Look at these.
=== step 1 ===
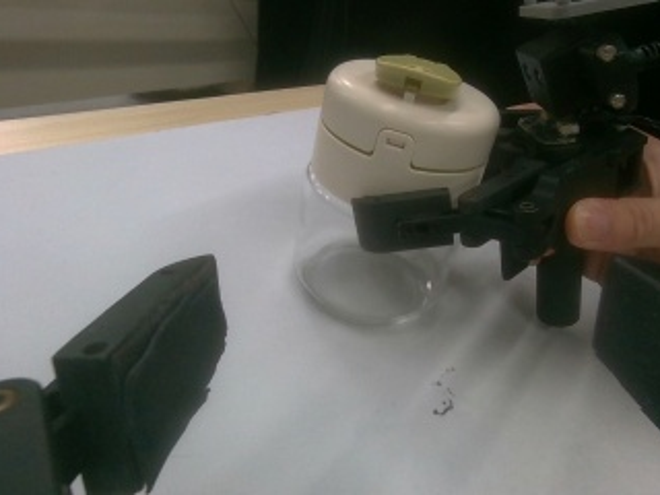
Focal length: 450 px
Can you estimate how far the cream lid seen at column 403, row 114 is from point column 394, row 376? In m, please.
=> 0.119
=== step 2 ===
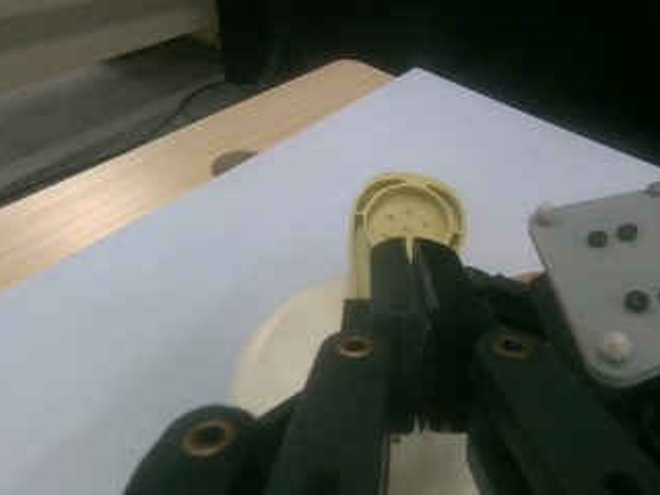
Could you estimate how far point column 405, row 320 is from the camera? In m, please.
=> 0.077
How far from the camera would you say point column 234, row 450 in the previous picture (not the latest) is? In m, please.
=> 0.172
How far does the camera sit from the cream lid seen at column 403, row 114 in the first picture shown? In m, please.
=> 0.167
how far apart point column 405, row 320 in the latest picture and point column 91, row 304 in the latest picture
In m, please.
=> 0.250
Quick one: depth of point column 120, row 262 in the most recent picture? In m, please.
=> 0.298
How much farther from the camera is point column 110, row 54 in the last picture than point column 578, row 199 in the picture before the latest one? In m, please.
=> 1.310
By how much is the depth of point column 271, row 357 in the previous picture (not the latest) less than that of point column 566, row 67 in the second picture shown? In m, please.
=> 0.356
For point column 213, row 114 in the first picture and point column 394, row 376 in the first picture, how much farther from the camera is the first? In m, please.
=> 0.268
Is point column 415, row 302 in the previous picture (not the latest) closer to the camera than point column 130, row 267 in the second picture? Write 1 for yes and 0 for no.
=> 1
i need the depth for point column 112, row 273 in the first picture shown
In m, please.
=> 0.237
